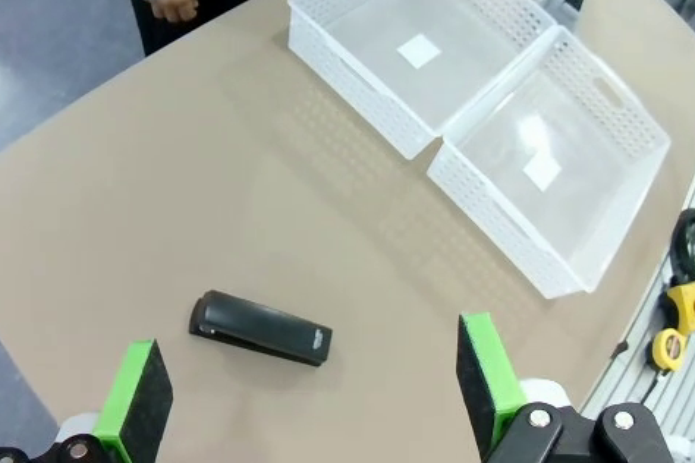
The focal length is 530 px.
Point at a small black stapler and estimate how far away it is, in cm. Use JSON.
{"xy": [236, 321], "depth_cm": 40.8}
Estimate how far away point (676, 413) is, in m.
0.60
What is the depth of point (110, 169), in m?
0.51
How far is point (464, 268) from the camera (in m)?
0.51
